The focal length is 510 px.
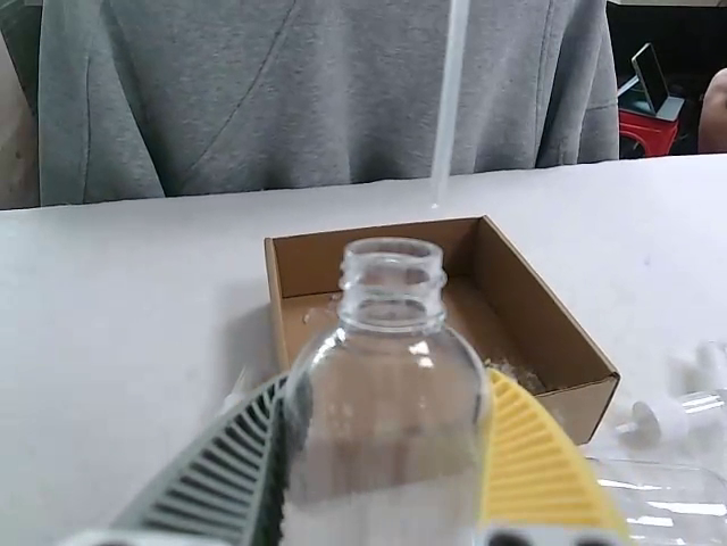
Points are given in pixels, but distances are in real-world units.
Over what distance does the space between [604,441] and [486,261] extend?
0.152 meters

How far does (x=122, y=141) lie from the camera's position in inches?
17.99

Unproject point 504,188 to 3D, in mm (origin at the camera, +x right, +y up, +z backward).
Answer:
(141, 88, -521)

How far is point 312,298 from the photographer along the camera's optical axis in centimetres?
38.4

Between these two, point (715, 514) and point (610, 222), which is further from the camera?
point (610, 222)

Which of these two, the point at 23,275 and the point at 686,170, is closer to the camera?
the point at 23,275

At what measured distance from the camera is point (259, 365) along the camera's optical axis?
1.072 ft

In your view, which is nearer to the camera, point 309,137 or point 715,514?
point 715,514

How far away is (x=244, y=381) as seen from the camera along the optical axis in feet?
1.042

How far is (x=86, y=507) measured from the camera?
25.6cm

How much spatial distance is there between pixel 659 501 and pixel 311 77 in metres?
0.409

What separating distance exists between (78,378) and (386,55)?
0.355 metres

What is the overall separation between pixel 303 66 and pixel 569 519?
449mm

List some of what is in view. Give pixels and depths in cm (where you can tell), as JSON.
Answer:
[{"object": "cardboard box", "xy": [545, 331], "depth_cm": 31.3}, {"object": "counter", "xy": [125, 307], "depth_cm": 37.7}, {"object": "bottle", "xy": [386, 387]}]

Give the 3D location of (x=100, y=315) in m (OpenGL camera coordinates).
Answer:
(-0.190, -0.029, -0.370)

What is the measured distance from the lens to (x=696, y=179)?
539 millimetres

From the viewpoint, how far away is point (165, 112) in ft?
1.507

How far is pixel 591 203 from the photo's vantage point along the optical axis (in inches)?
19.68
